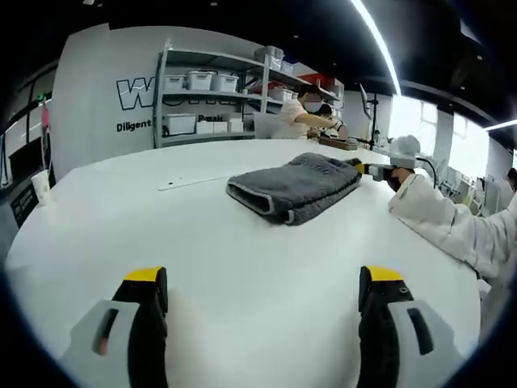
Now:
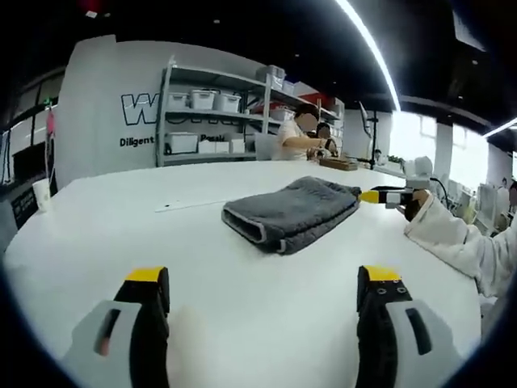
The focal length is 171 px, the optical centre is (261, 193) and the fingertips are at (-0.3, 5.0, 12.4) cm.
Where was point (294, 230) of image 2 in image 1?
[301, 202]
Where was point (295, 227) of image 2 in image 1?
[302, 199]
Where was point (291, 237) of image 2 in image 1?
[298, 208]
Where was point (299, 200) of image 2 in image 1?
[303, 175]
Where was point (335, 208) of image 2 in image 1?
[338, 183]
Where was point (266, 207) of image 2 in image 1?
[272, 180]
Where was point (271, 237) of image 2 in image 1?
[279, 208]
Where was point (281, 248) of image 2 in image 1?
[289, 219]
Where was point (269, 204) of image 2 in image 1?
[274, 178]
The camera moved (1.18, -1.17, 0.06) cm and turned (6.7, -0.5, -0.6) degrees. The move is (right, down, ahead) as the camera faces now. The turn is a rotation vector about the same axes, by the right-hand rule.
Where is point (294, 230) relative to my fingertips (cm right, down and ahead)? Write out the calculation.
Match in image 1: (301, 202)
Lens distortion: small
With the camera's turn undone = (301, 202) rotated by (-6.7, 0.5, 0.6) degrees = (303, 223)
Parallax in x = 303 - 294 = 9 px, too small to triangulate
Estimated depth ≈ 23.4 cm
Right of the camera ≈ 4.6 cm
Down from the camera ≈ 5.2 cm
From the fingertips = (right, down, depth) - fingertips = (4.6, 5.2, 23.4) - (-0.3, 5.0, 12.4) = (4.9, 0.2, 11.0) cm
Between the fingers? no
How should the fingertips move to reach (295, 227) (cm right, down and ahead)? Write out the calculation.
Match in image 1: (302, 199)
Lens distortion: small
With the camera's turn undone = (302, 199) rotated by (-6.7, 0.5, 0.6) degrees = (304, 220)
Parallax in x = 304 - 295 = 9 px, too small to triangulate
Estimated depth ≈ 23.7 cm
Right of the camera = (x - centre x) × depth / focal length = (295 - 261) × 23.7 / 171 = 4.7 cm
Down from the camera = (y - centre y) × depth / focal length = (227 - 193) × 23.7 / 171 = 4.7 cm
From the fingertips = (right, down, depth) - fingertips = (4.7, 4.7, 23.7) - (-0.3, 5.0, 12.4) = (5.0, -0.3, 11.3) cm
Between the fingers? no
